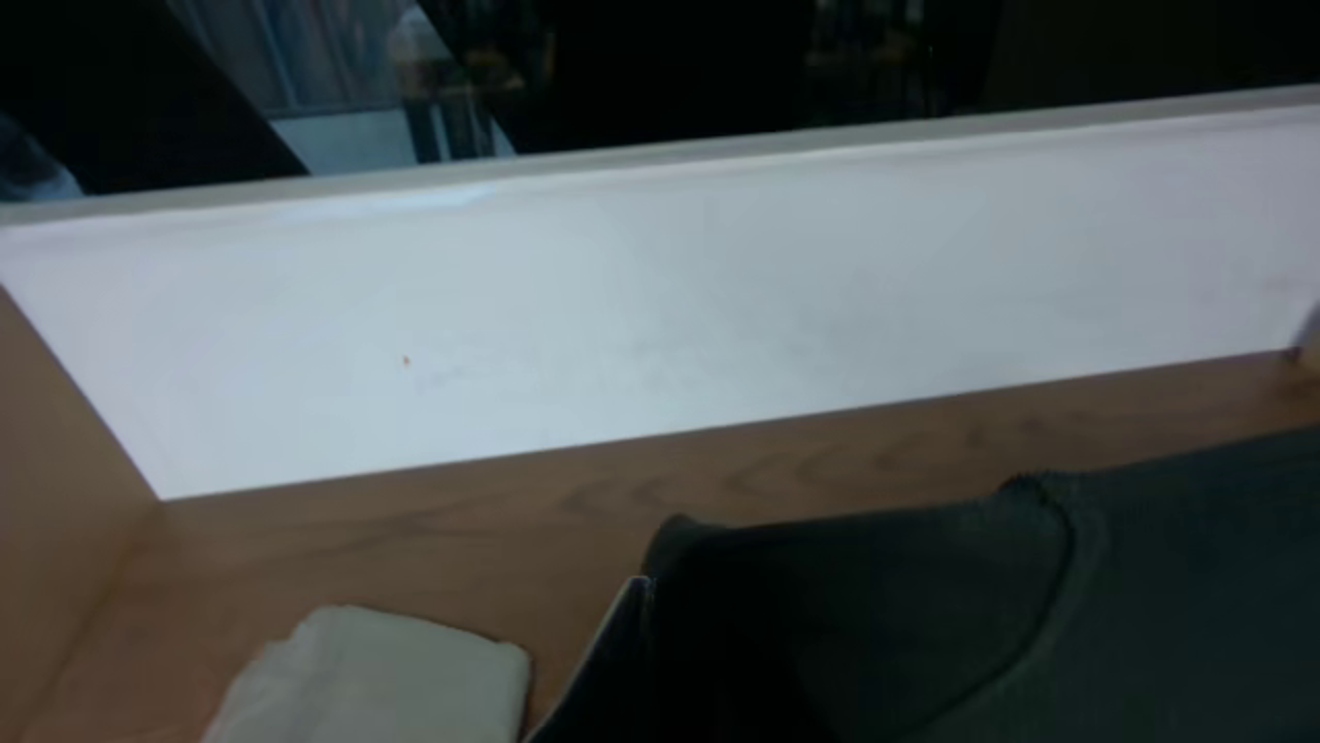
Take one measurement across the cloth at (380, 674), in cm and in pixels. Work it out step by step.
Physical span ≈ 26.6 cm
Endpoints: (242, 674), (529, 674)
Span in the image = 529 - 242 = 287 px
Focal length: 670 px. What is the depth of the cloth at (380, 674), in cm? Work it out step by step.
Depth = focal length × physical span / span in the image = 670 × 26.6 / 287 = 62.1 cm
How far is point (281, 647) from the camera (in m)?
0.624
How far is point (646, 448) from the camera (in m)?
0.890
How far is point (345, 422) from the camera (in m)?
0.819
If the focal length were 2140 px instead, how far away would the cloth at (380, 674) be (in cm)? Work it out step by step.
Depth = focal length × physical span / span in the image = 2140 × 26.6 / 287 = 198.3 cm
